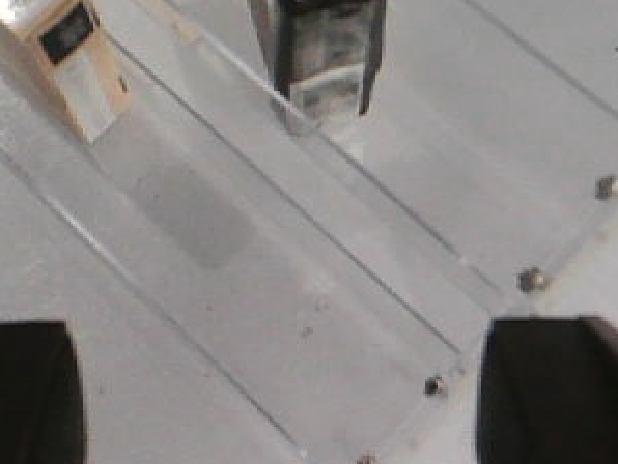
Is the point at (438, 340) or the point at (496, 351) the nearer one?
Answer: point at (496, 351)
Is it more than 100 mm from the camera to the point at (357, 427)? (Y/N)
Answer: Y
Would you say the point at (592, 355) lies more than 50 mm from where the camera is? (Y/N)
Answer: Y
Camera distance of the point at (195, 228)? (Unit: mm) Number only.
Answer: 346
